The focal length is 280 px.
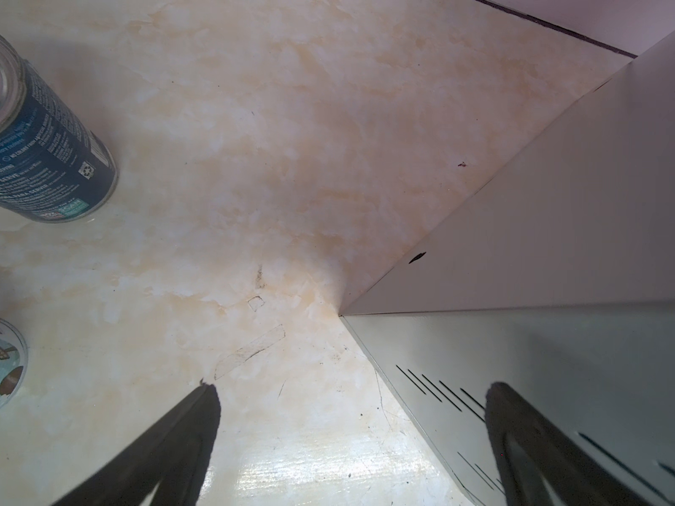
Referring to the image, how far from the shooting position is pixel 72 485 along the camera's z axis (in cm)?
22.8

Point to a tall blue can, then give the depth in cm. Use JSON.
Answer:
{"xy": [23, 131], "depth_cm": 17.5}

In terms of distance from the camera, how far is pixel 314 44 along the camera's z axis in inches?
13.88

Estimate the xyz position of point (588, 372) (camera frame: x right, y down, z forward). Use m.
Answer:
(0.064, 0.028, 0.070)

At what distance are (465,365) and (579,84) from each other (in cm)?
59.0

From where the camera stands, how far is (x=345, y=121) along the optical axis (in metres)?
0.341

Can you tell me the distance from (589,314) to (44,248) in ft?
1.177

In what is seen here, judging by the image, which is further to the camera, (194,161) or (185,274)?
(194,161)

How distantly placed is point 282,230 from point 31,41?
29.3cm

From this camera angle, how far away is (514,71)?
0.429 metres

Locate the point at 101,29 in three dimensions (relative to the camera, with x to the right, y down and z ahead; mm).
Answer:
(-246, -218, 296)

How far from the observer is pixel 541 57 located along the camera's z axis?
45.2cm

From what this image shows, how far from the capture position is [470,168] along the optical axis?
0.370 meters

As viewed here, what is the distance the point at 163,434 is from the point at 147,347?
218 mm

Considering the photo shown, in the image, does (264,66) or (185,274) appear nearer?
(185,274)

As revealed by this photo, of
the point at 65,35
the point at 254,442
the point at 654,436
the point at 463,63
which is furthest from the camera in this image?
the point at 463,63

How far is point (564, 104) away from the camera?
0.441 m

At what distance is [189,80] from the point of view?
12.09 inches
